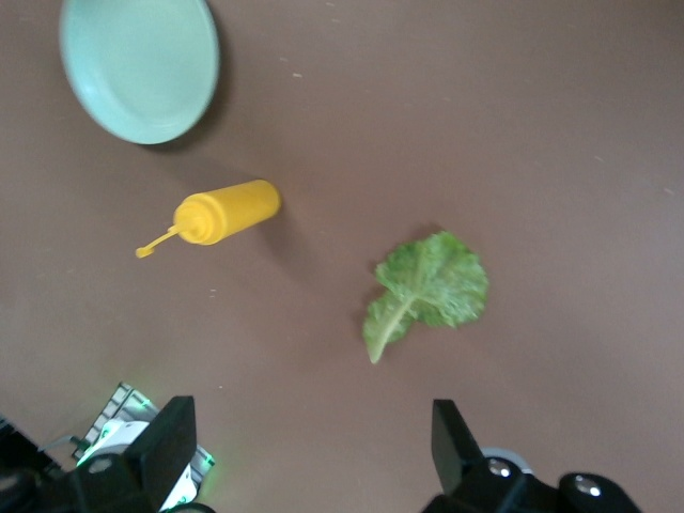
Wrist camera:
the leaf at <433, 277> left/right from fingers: right 111 millimeters
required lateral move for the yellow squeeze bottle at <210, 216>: left
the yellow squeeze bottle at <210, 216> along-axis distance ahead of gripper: 209 millimeters
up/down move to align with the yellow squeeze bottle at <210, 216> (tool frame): up 73 millimeters
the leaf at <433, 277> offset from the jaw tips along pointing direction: 294 millimeters
